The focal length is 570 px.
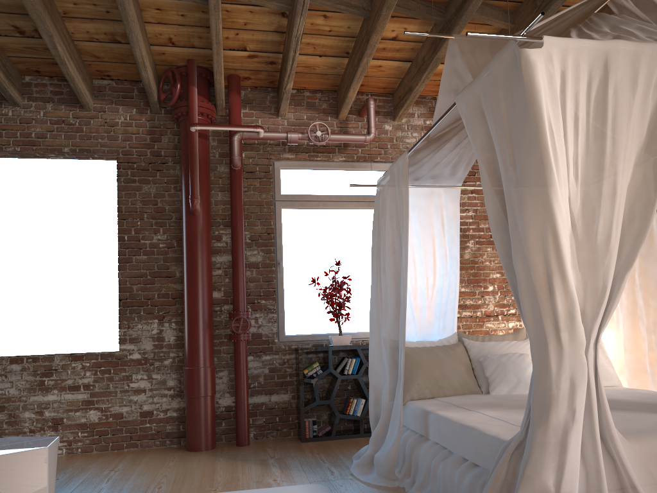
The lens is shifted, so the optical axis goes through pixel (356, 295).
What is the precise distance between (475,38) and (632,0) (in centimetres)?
80

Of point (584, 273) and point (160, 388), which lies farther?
point (160, 388)

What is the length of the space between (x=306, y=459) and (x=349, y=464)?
15.5 inches

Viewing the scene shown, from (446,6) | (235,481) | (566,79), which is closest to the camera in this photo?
(566,79)

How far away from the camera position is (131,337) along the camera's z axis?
16.8ft

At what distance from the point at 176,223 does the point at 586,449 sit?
4213mm

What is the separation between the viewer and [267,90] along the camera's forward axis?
18.1ft

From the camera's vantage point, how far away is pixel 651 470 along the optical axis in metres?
2.32

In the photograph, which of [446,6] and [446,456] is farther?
[446,6]

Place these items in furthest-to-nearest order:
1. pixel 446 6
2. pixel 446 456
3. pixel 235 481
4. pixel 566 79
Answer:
pixel 446 6 > pixel 235 481 > pixel 446 456 > pixel 566 79

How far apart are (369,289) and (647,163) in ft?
11.8

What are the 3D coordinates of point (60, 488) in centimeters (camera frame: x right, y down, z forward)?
(-200, 131, 383)

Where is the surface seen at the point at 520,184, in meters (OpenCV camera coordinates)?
(0.65, -0.44, 2.23)

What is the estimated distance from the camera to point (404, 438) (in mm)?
3735

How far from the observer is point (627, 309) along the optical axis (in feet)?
13.8

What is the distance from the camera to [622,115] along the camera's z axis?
2211 mm

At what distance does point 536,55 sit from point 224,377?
401cm

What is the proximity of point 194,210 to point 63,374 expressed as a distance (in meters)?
1.85

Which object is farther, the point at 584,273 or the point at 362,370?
the point at 362,370

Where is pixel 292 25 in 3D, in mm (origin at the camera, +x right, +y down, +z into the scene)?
(-469, -1951, 4089)

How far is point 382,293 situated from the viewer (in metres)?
4.04

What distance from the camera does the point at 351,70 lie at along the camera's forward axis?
16.3 feet

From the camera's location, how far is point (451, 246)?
4453 mm
